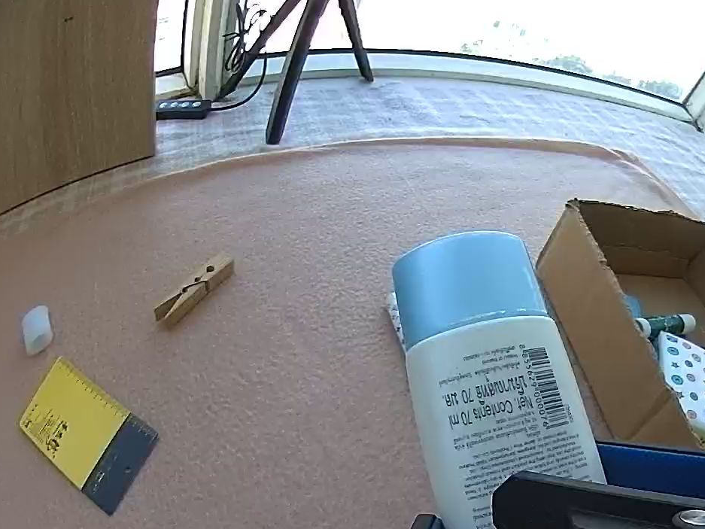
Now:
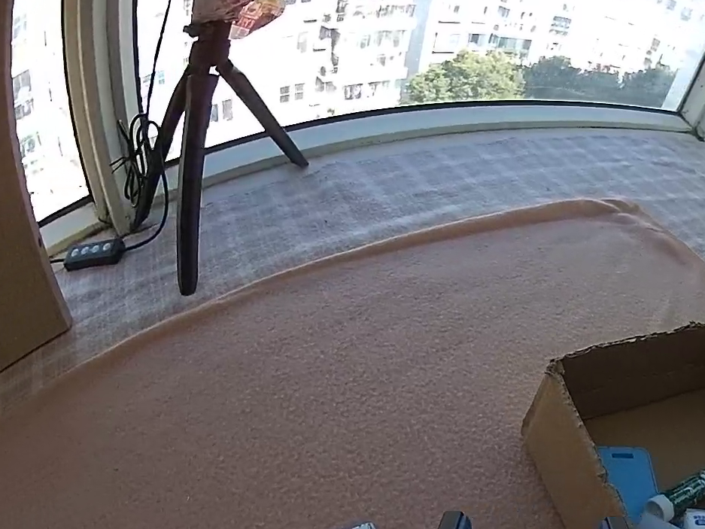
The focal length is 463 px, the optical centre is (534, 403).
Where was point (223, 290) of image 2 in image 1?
[304, 145]
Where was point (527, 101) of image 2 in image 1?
[556, 70]
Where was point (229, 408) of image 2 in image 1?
[307, 213]
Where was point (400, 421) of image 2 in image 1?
hidden
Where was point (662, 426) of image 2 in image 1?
[642, 291]
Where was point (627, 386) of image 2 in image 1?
[619, 250]
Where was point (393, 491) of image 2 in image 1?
hidden
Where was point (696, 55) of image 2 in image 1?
out of view
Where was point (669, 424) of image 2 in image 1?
[647, 291]
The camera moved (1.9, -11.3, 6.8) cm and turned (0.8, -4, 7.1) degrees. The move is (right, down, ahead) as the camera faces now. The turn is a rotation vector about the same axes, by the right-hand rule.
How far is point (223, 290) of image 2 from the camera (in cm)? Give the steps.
In image 1: (304, 145)
Lens distortion: too large to triangulate
Estimated depth: about 26.9 cm
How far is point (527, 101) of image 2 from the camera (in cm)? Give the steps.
In image 1: (556, 70)
Lens distortion: too large to triangulate
Estimated depth: about 54.3 cm
